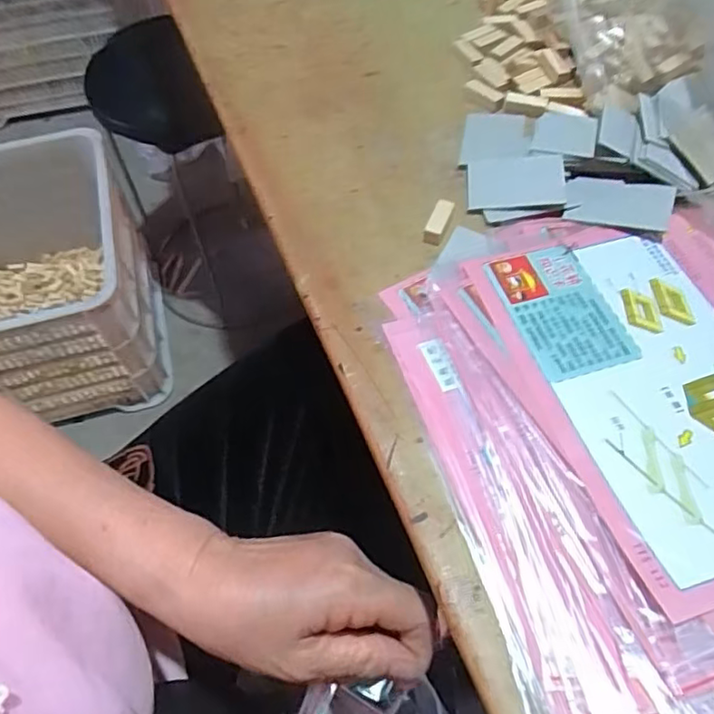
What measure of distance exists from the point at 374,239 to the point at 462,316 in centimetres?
8.3

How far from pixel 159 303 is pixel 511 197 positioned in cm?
104.0

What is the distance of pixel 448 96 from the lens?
46.4 centimetres

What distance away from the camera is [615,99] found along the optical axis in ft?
1.380

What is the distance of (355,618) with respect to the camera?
0.285 meters

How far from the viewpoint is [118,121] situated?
2.934 ft

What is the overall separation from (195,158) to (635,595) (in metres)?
1.517

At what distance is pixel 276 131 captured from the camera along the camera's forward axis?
443mm

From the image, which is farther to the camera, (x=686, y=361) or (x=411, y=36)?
(x=411, y=36)

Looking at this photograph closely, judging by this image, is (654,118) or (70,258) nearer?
(654,118)

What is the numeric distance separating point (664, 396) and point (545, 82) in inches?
10.31

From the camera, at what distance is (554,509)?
0.280m

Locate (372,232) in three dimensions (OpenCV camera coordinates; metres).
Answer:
(0.010, -0.080, 0.390)

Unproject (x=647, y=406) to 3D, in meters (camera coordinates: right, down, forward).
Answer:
(0.146, 0.025, 0.306)

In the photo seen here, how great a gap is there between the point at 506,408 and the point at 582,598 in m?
0.095

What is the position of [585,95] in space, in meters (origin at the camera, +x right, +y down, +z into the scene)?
(0.164, -0.187, 0.435)

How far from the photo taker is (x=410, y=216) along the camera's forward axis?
1.293 feet

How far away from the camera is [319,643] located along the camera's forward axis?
290 mm

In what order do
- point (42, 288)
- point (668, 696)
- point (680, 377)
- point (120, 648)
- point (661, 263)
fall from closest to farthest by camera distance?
1. point (668, 696)
2. point (120, 648)
3. point (680, 377)
4. point (661, 263)
5. point (42, 288)

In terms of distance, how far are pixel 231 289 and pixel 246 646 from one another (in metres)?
1.076

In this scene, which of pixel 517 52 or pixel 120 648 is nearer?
pixel 120 648

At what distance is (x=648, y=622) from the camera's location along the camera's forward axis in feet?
0.808

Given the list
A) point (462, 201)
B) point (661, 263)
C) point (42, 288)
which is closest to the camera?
point (661, 263)
